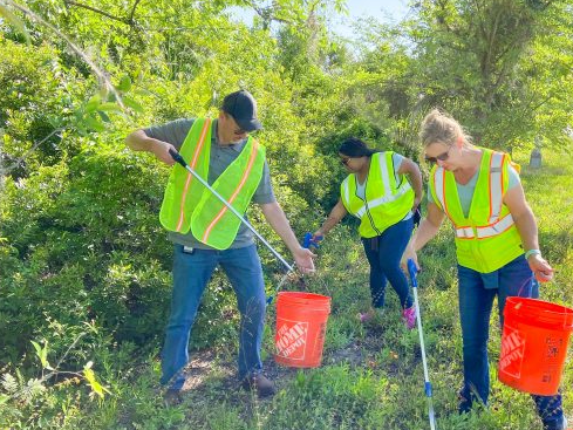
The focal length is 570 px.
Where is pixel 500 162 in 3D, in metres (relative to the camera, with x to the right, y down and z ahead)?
(1.17, -0.29, 3.06)

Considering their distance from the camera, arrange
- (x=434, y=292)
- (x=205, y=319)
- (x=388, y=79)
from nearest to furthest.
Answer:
(x=205, y=319) < (x=434, y=292) < (x=388, y=79)

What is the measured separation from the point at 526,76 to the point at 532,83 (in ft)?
0.52

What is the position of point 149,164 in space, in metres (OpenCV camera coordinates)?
(-0.99, -0.36, 4.25)

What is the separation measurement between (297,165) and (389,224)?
2056 mm

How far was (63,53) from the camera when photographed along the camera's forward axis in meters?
5.84

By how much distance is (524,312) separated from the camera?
284cm

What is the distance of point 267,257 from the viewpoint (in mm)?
5061

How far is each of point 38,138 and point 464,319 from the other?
354 centimetres

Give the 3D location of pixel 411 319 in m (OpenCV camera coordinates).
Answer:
(1.05, 0.87, 4.70)

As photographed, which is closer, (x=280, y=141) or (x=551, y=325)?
(x=551, y=325)

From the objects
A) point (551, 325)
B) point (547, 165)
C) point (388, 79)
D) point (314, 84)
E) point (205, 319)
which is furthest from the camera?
point (547, 165)

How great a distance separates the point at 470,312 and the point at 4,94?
155 inches

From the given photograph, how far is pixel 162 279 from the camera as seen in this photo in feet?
12.8

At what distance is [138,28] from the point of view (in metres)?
4.11

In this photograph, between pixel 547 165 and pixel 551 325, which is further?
pixel 547 165

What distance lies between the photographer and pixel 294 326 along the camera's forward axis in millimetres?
3444

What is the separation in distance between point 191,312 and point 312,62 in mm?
8062

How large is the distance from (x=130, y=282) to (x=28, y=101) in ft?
6.51

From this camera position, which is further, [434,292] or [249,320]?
[434,292]

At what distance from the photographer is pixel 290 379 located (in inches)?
154

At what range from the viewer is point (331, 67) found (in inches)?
480

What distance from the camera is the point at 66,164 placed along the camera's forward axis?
14.4 ft
